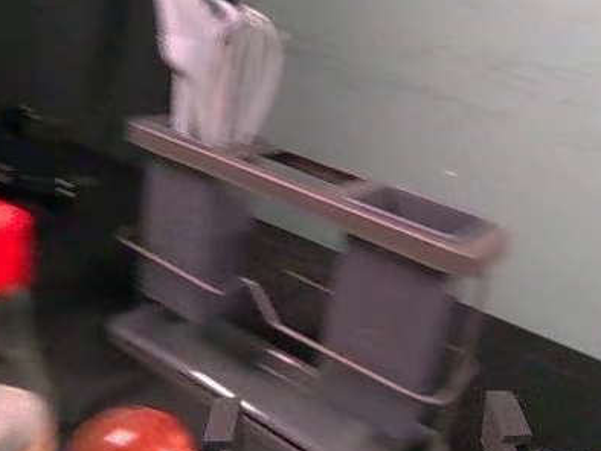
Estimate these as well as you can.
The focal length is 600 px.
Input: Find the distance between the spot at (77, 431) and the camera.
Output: 14.1 inches from the camera.
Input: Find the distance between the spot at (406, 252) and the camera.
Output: 11.1 inches from the camera.
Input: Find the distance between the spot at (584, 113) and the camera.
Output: 29.1 inches from the camera.
